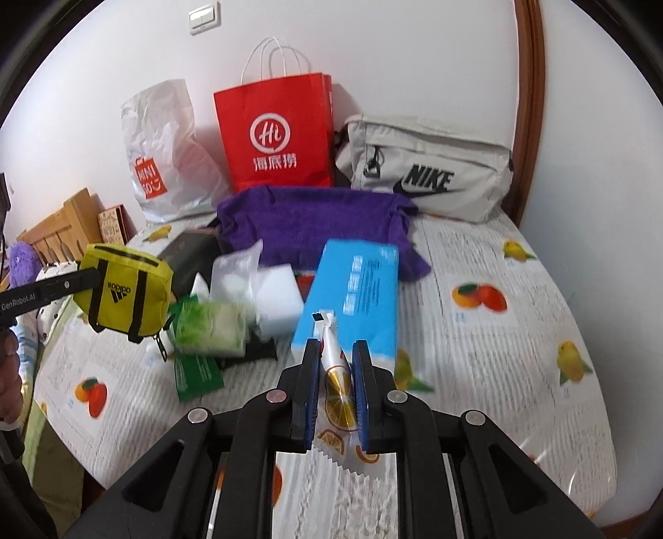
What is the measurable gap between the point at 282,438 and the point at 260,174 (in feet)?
1.78

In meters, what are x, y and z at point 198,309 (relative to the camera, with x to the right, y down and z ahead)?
(-0.143, 0.028, 0.236)

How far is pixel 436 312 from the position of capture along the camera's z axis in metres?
0.29

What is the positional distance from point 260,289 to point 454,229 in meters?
0.35

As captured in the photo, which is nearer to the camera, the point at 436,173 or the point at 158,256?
the point at 158,256

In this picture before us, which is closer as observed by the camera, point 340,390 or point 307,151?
point 340,390

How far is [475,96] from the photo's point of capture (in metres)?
0.43

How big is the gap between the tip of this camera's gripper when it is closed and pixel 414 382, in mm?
137

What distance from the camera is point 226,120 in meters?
0.41

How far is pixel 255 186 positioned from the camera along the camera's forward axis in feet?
1.69

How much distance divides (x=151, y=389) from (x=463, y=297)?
0.40 metres

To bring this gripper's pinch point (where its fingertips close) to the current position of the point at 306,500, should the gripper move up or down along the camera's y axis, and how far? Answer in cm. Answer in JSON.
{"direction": "down", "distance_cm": 13.8}

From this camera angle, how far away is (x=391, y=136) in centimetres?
40.7

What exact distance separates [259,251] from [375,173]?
277 mm

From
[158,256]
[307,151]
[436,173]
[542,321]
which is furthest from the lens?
[307,151]

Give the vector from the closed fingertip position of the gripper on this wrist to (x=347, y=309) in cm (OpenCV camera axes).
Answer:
(0.8, -1.3, 9.4)

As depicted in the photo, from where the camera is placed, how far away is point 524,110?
1.304 ft

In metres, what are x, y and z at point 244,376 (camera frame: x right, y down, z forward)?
(-0.094, 0.096, 0.238)

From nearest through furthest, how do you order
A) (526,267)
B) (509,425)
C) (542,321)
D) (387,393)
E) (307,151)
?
(387,393), (509,425), (542,321), (526,267), (307,151)

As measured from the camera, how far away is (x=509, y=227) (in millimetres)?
447

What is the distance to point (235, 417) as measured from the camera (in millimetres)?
67

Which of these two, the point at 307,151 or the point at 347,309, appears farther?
the point at 307,151

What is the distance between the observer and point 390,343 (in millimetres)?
201

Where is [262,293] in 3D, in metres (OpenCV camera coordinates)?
(-0.081, 0.012, 0.268)

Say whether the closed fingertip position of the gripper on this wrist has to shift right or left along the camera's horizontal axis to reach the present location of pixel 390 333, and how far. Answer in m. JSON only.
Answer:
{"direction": "right", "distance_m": 0.044}

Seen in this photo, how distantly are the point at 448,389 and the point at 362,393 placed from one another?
18.5 centimetres

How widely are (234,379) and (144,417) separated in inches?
4.83
